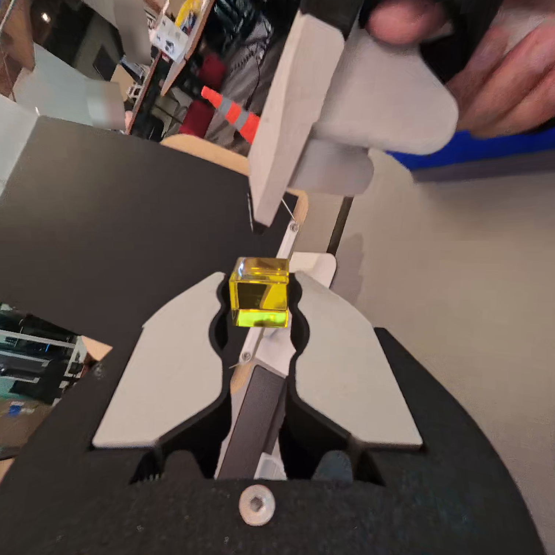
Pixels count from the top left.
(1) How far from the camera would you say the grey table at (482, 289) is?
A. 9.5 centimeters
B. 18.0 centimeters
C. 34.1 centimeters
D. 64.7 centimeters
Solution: C.
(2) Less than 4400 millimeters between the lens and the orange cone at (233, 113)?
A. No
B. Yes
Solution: B.
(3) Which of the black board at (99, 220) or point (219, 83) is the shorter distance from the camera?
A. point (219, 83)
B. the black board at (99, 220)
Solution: B.
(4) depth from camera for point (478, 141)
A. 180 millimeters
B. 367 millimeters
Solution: B.
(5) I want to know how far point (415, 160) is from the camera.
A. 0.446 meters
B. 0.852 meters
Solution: A.
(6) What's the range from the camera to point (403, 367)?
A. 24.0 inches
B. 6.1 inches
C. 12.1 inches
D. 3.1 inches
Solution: D.
